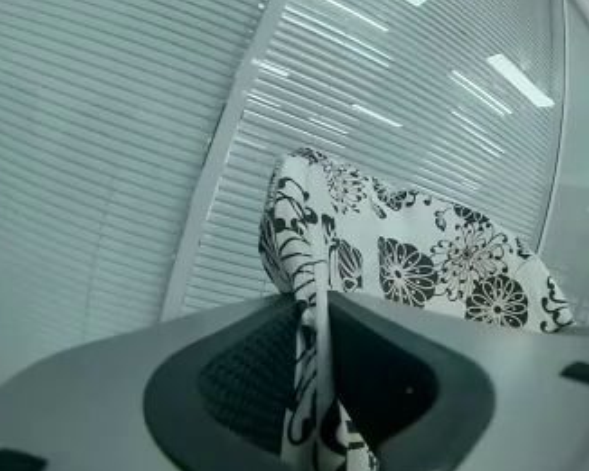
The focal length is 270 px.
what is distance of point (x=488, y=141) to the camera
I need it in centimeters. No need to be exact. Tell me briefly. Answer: Estimated at 60cm.
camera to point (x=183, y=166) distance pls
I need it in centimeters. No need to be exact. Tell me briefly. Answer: 46cm.
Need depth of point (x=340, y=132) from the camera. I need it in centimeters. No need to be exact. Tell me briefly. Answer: Approximately 51cm.
